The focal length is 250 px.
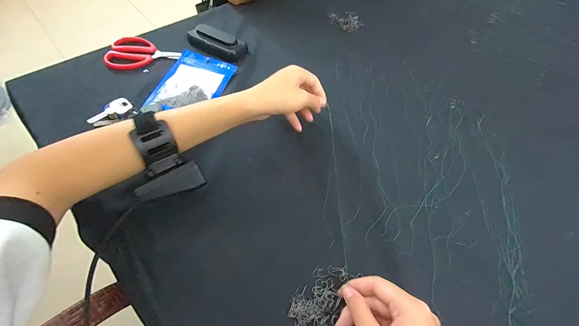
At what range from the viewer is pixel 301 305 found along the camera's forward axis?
246 mm

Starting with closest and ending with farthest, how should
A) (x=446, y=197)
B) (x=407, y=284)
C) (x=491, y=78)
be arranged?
(x=407, y=284) → (x=446, y=197) → (x=491, y=78)

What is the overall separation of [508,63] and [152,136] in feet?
2.150

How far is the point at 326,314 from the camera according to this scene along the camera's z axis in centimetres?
24.4

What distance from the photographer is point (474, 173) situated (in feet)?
1.141

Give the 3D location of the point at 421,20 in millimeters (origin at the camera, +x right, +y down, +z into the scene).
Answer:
(303, -329, 567)

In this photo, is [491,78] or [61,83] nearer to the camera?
[61,83]

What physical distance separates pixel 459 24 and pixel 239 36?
503mm

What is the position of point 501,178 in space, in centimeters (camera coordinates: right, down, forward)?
(30.3, 2.2, 35.1)

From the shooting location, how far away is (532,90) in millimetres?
455

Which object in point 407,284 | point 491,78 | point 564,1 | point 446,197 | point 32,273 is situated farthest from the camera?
point 564,1

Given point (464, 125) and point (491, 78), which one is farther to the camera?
point (491, 78)

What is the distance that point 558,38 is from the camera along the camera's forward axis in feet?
1.903

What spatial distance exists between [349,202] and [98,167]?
26.9 cm

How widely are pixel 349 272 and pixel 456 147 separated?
25.7cm

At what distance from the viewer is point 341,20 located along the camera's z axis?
1.768 feet

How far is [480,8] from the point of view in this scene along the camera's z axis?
0.615 m

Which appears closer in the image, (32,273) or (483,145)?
(32,273)

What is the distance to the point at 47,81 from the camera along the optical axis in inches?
14.83

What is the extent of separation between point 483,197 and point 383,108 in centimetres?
18.8

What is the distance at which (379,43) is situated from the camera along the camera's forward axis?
0.506 metres

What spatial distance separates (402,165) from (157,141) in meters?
0.313

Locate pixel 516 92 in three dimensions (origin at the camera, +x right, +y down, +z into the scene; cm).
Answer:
(41.1, -12.9, 44.6)
